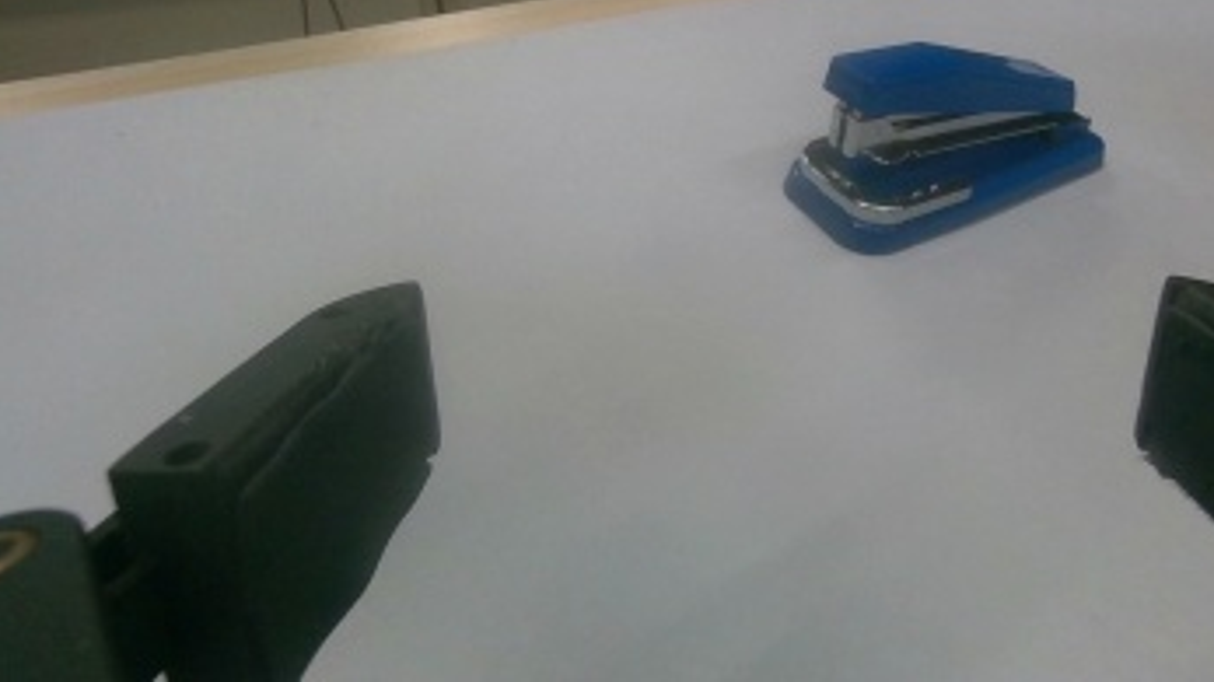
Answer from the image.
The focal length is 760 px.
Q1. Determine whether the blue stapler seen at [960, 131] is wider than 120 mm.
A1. No.

